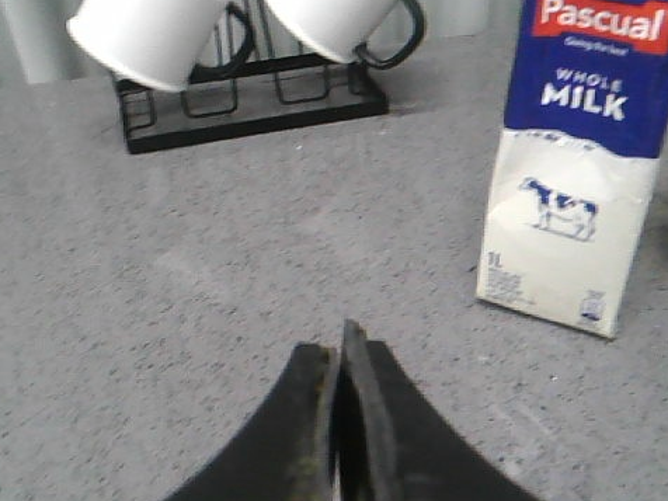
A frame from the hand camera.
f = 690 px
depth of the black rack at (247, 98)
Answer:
About 625 mm.
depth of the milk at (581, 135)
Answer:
About 307 mm.
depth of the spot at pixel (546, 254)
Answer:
About 351 mm.
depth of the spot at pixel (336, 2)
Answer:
About 505 mm.
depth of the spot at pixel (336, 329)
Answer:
About 385 mm.
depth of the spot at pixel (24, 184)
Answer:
About 528 mm.
